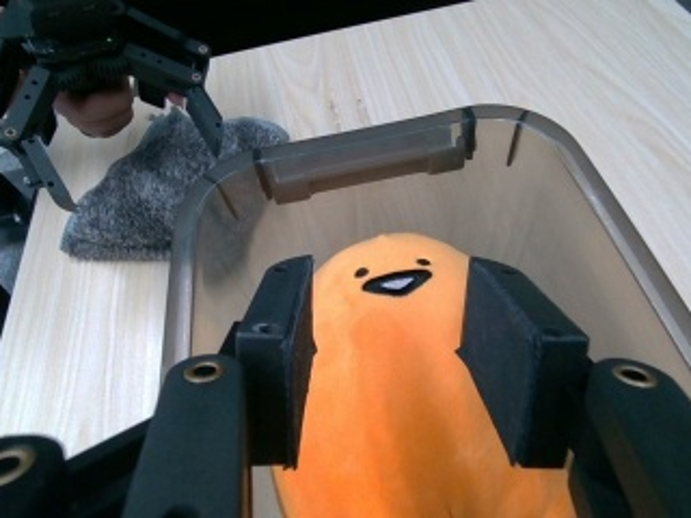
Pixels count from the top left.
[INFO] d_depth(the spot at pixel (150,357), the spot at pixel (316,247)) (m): 0.06
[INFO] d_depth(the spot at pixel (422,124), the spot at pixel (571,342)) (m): 0.14
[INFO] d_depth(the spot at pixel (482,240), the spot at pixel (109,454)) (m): 0.19
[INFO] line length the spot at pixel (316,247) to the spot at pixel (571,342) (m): 0.18
